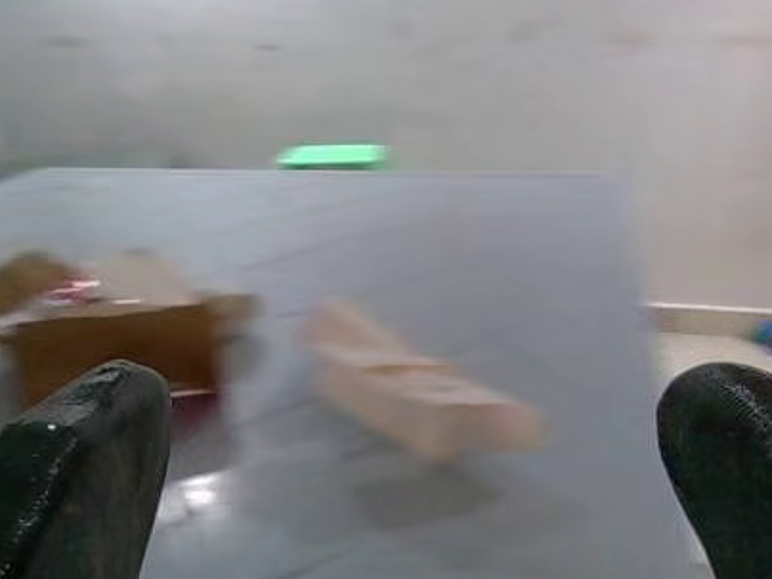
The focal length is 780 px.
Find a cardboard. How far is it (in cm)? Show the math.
Pixel: (415, 398)
Opposite edges: (305, 333), (506, 450)
Span in pixels = sqrt((506 - 305)**2 + (450 - 333)**2) = 233 px
Physical span ~ 10.5 cm
Distance = focal length * physical span / span in pixels = 780 * 10.5 / 233 = 35.2 cm
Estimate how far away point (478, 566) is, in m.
0.270
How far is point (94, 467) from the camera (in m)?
0.074
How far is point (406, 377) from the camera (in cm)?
33.5
